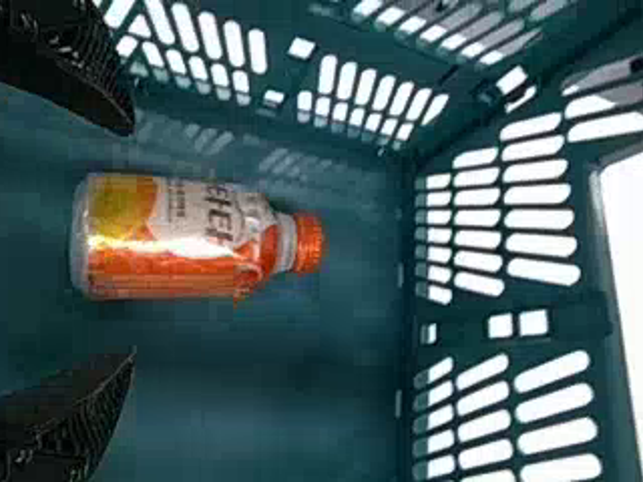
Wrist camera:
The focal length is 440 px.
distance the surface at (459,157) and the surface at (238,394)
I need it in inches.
8.4
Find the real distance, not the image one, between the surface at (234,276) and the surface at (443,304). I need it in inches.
5.4
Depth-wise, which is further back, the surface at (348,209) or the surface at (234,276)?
surface at (348,209)
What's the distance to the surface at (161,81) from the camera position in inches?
10.9
